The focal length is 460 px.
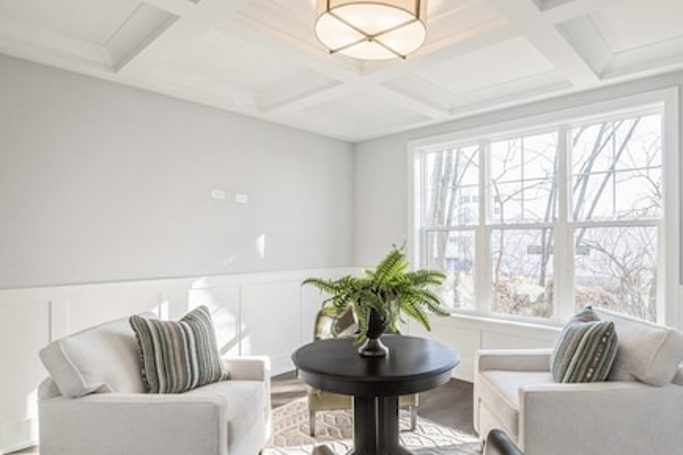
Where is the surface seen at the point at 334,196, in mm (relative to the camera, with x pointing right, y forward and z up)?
(-64, 5154, 348)

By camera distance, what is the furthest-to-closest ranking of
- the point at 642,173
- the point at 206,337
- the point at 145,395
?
the point at 642,173 → the point at 206,337 → the point at 145,395

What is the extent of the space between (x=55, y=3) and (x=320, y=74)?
65.6 inches

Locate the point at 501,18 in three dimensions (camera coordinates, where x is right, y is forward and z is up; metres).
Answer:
(0.91, 2.56, 1.18)

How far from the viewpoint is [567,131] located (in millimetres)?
3683

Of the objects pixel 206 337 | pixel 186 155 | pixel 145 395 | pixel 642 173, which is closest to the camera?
pixel 145 395

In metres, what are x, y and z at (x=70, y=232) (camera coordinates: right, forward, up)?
(-1.88, 3.32, -0.04)

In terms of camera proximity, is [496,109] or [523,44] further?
[496,109]

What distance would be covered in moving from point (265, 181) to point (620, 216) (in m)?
3.12

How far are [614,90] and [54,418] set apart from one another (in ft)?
13.1

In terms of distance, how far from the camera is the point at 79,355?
212 centimetres

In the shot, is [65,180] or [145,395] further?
[65,180]

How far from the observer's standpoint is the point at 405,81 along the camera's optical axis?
3.66 meters

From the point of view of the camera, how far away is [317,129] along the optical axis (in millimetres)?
4822

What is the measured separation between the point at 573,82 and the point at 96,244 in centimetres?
368

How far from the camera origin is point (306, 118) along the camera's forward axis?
4.58m

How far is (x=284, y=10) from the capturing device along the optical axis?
2628 mm

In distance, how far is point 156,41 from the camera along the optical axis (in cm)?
283

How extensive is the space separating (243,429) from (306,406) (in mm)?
1367

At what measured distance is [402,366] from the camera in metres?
2.19

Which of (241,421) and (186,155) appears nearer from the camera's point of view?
(241,421)

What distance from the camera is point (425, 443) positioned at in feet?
9.32

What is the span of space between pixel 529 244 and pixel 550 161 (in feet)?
2.41
